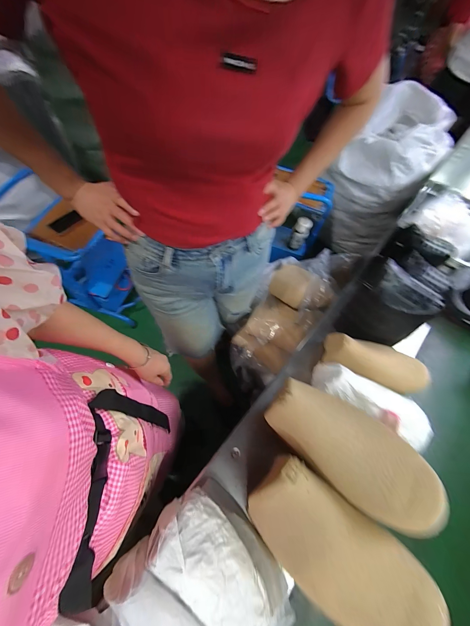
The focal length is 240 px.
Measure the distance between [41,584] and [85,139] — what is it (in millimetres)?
1802

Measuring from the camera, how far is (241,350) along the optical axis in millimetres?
803

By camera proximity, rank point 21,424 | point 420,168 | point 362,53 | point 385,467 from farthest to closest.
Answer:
point 420,168
point 362,53
point 385,467
point 21,424

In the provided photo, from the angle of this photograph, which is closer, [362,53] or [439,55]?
[362,53]

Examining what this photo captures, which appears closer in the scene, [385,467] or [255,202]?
[385,467]

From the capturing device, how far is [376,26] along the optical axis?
0.328 m

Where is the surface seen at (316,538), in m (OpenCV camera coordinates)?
(0.095, 0.263, 0.284)

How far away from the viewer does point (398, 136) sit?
3.806 ft

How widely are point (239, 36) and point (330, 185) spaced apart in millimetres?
1159

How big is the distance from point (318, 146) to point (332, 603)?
71.8cm

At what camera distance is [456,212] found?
75.2 centimetres

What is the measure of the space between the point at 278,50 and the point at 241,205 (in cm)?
16.7

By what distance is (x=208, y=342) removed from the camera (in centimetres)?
74.7

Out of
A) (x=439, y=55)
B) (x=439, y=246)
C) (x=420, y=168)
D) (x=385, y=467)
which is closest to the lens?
(x=385, y=467)

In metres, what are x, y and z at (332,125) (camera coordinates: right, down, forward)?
(0.194, -0.373, 0.484)

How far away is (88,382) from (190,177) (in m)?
0.325

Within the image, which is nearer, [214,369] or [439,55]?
[214,369]

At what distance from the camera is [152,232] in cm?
42.1

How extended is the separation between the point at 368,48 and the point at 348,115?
0.426 ft

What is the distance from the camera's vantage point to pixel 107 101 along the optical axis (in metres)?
0.273

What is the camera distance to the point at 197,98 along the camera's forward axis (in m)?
0.258

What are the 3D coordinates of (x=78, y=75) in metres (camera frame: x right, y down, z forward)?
(-0.171, -0.259, 0.266)

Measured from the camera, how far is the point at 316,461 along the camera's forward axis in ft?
1.062
